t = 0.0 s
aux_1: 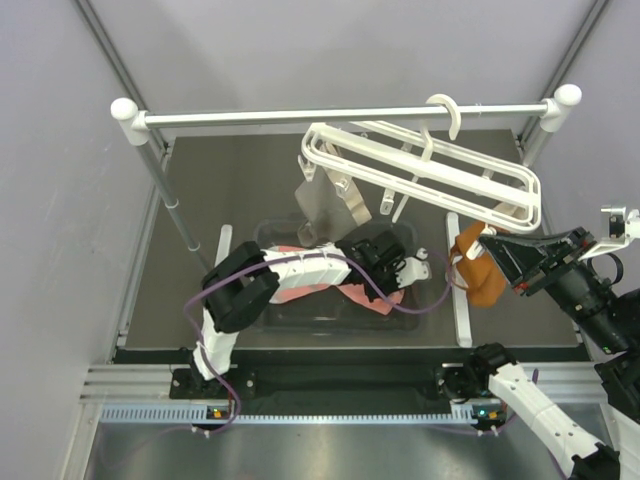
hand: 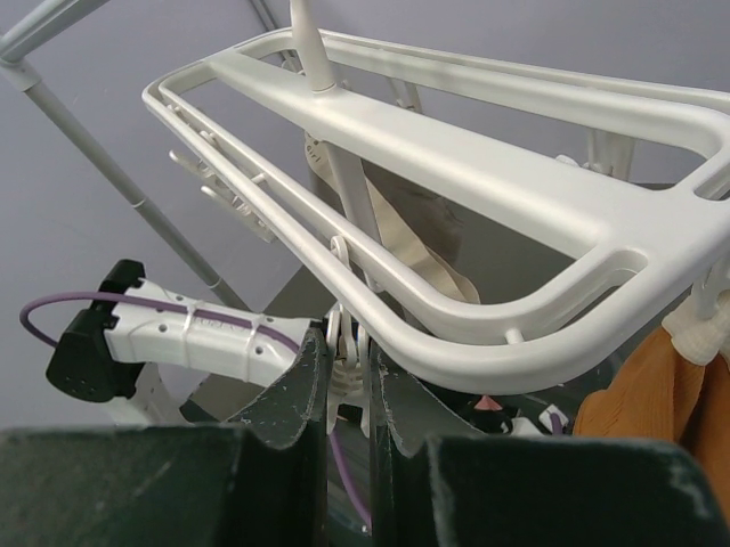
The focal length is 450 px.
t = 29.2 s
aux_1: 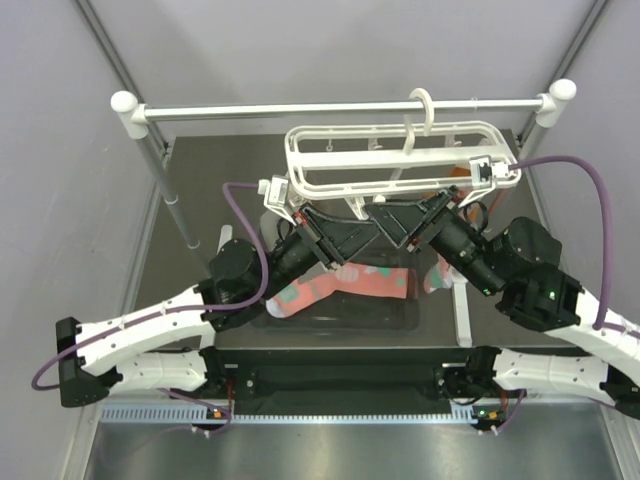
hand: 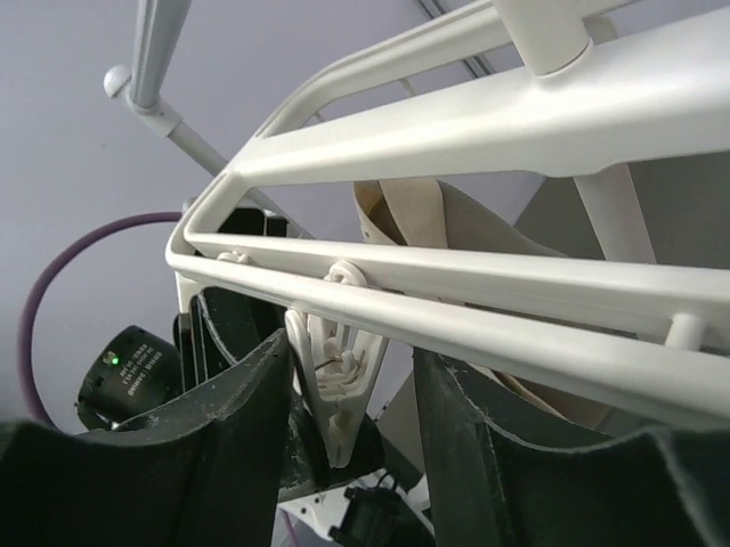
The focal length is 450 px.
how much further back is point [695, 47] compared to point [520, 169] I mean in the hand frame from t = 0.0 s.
Approx. 439 mm
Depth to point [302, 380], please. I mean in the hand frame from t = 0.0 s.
Approx. 99 mm
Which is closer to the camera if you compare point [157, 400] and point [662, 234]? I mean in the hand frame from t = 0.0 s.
Point [662, 234]
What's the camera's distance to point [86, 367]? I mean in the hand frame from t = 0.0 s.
Approx. 403 mm
